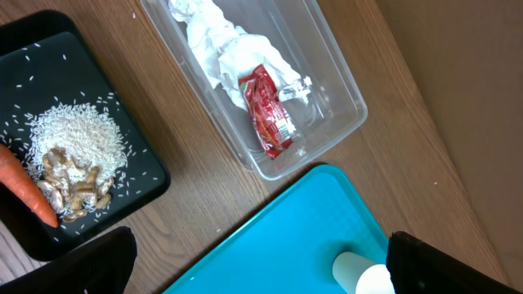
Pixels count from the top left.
Prompt: Looking at this photo, which direction (right or left) should the gripper shift to avoid the black tray near 42,37?
Response: right

Prompt: Do the gripper's fingertips sit more than 60cm away from the red wrapper, measured in a straight line?
Response: no

Prompt: To place the carrot at the red wrapper, which direction across the image would it travel, left or right?
Response: right

